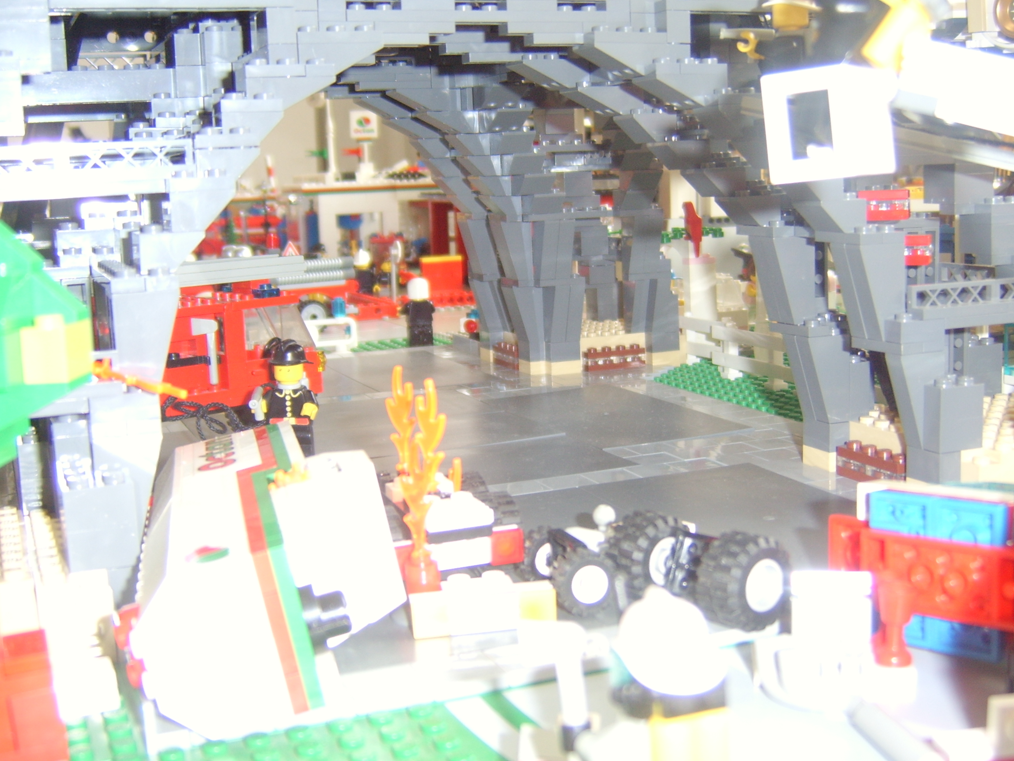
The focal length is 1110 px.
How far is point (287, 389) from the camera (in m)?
0.371
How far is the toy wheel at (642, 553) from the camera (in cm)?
26.6
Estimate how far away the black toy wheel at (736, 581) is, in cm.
24.5
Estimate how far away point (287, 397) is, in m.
0.371
